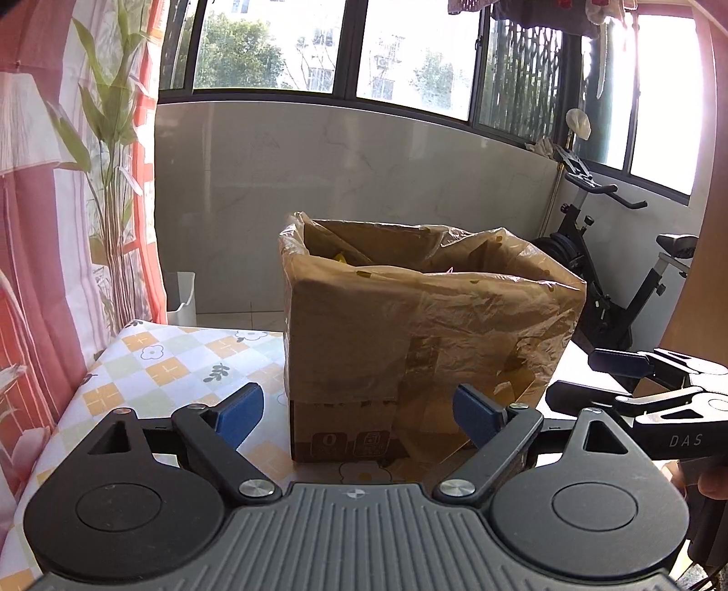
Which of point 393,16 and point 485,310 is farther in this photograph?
point 393,16

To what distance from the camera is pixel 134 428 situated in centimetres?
7.5

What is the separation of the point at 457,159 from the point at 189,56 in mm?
1382

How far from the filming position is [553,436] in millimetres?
84

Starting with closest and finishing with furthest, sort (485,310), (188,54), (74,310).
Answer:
(485,310)
(74,310)
(188,54)

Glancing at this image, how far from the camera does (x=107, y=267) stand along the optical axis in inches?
19.33

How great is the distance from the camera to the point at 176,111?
42.64 inches

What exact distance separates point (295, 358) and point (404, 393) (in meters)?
0.105

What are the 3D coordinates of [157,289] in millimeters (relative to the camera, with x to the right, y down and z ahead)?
(-487, -47, 730)

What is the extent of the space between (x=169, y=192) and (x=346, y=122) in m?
0.818

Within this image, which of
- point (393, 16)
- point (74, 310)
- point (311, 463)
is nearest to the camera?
point (311, 463)

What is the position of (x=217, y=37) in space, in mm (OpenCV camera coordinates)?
(-620, -1205, 1063)

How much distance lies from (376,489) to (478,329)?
245 mm

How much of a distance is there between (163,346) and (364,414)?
1.195 ft

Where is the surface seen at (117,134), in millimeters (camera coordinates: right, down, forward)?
(-430, -312, 439)

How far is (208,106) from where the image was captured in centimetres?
111.9

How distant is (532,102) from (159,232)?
7.385ft

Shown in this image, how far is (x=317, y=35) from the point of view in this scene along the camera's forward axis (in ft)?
3.929

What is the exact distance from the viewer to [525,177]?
1693 millimetres

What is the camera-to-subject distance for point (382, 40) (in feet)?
4.205

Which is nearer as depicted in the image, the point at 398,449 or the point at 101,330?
the point at 398,449

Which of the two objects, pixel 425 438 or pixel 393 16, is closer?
pixel 425 438

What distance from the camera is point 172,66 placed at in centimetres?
107.1
